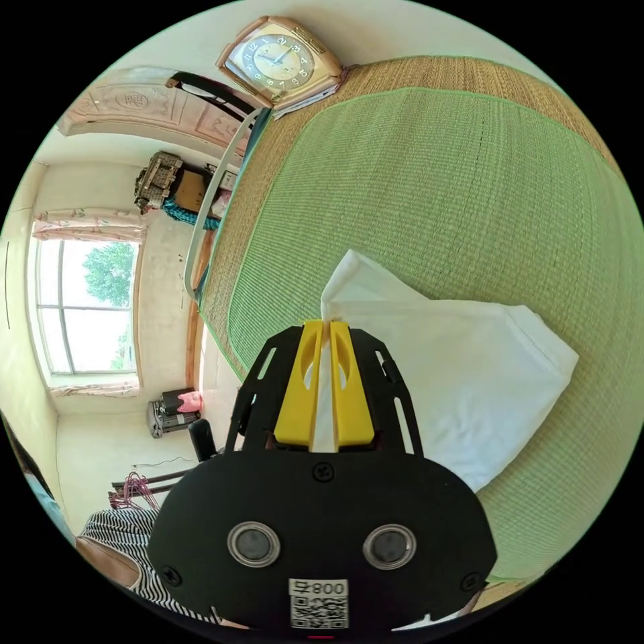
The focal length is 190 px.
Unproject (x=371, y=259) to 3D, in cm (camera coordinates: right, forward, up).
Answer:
(8.0, 28.0, 10.6)

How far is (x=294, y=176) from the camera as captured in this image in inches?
16.65

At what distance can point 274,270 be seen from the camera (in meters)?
0.451

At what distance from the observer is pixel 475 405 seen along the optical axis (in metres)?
0.176

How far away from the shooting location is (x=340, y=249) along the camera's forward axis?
0.326 meters

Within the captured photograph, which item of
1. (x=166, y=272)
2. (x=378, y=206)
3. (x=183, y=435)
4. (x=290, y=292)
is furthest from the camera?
(x=183, y=435)

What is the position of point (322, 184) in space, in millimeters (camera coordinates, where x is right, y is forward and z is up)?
(4, 357, 325)

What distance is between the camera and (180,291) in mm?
2674

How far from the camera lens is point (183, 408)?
319.3cm

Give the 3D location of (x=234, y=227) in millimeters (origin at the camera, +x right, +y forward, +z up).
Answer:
(-339, 639, 395)

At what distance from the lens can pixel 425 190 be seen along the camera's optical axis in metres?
0.221

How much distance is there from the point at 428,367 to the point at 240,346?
0.505 metres

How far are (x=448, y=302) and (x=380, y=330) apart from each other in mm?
101

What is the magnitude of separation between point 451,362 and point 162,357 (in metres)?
4.194

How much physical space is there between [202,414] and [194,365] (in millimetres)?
1066

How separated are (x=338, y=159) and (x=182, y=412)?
4.913m

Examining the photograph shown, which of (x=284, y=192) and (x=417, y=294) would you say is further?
(x=284, y=192)

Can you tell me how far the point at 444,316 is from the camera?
0.685 feet

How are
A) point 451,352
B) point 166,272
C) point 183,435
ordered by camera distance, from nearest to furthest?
point 451,352 → point 166,272 → point 183,435

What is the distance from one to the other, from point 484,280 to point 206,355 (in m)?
3.264

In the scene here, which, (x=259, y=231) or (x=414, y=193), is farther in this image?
(x=259, y=231)

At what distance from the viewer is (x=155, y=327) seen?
2.593m

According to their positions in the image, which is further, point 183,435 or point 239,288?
point 183,435
